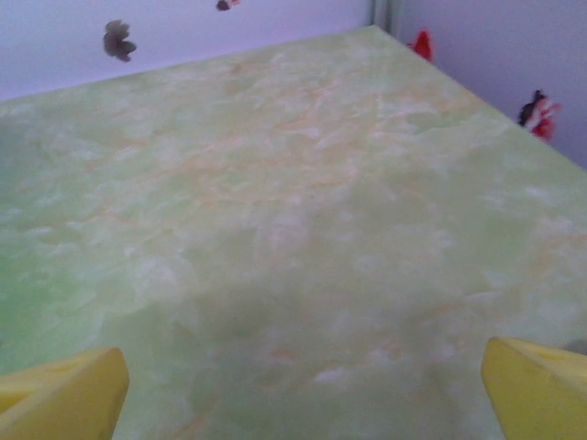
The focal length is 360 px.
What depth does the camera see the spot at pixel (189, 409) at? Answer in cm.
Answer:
Close to 15.0cm.
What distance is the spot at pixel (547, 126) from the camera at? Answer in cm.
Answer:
I'd say 29.6cm.
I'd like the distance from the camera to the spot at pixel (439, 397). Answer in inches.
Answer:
The spot at pixel (439, 397) sits about 5.8in away.
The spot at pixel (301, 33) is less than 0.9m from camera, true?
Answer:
yes
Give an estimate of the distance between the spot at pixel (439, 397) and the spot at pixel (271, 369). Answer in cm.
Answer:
Looks like 7.2cm.
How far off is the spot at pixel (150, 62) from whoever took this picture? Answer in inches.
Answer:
16.2in.
